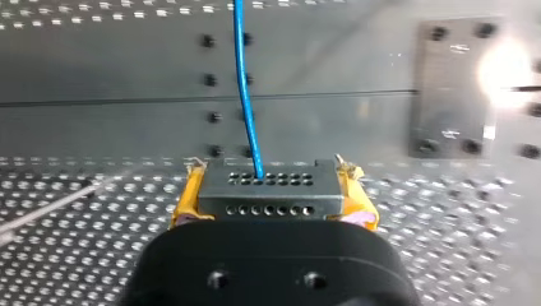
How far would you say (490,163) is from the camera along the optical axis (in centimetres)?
30.4

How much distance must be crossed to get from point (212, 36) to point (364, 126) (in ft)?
0.475

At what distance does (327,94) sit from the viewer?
319 millimetres

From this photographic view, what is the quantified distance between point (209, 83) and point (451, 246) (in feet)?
0.810

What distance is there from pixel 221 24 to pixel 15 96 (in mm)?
217

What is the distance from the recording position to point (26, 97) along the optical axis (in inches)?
14.40

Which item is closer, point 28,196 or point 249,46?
point 249,46

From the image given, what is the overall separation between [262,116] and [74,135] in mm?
179

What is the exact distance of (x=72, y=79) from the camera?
350mm

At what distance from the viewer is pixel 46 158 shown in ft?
1.231

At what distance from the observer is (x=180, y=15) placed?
317 millimetres

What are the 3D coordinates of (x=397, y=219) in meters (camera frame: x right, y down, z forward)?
(0.109, 0.049, 0.334)

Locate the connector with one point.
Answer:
(267, 185)

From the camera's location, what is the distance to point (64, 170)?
0.374m

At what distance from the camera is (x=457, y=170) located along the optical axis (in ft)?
1.022

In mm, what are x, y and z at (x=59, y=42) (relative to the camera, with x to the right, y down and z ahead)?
(-192, -109, 348)

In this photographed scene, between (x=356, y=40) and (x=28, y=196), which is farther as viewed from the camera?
(x=28, y=196)

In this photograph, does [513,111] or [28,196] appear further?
[28,196]
